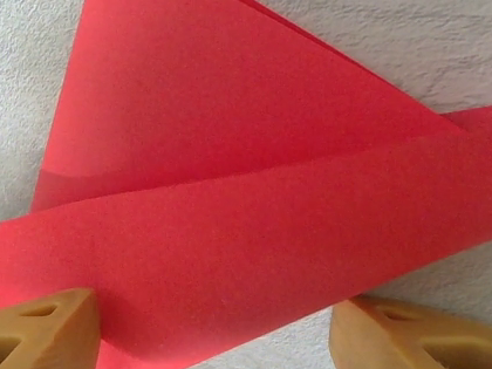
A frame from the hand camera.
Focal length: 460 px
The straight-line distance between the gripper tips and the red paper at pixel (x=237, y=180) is 3.1 cm.
